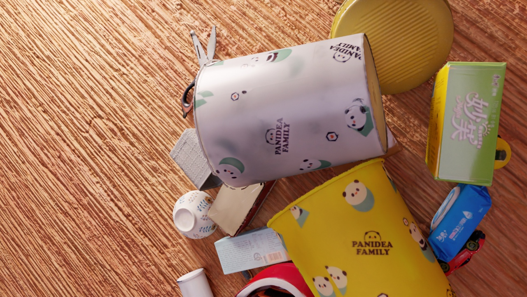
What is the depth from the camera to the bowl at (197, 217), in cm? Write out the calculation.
Edge pixels: (194, 190), (194, 239)
Real span parallel to the image plane: about 11.2 cm
Span in the image = 239 - 190 = 49 px
Focal length: about 380 px
Distance = focal length * real span / span in the image = 380 * 11.2 / 49 = 86.9 cm
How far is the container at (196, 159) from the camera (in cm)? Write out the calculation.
Edge pixels: (185, 128), (215, 187)
Real span parallel to the image plane: about 14.5 cm
Span in the image = sqrt((215 - 185)^2 + (187 - 128)^2) = 66 px
Distance = focal length * real span / span in the image = 380 * 14.5 / 66 = 83.5 cm
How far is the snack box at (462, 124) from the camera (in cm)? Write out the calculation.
Edge pixels: (468, 62), (468, 183)
Real span parallel to the image plane: about 18.4 cm
Span in the image = 183 - 62 = 121 px
Distance = focal length * real span / span in the image = 380 * 18.4 / 121 = 57.8 cm
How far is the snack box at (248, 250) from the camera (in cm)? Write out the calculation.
Edge pixels: (219, 259), (281, 242)
Real span parallel to the image plane: about 13.8 cm
Span in the image = sqrt((281 - 219)^2 + (259 - 242)^2) = 64 px
Distance = focal length * real span / span in the image = 380 * 13.8 / 64 = 81.9 cm
